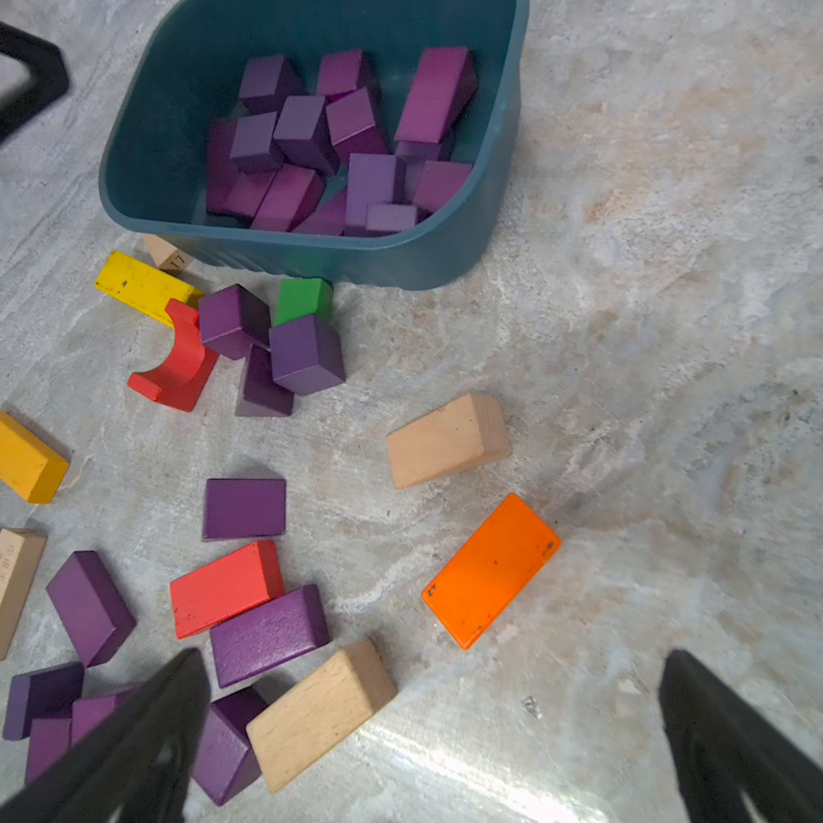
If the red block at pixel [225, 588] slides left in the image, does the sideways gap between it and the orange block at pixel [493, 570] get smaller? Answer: no
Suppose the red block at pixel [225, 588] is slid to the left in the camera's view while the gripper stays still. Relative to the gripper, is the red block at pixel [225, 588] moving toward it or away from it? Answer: away from it
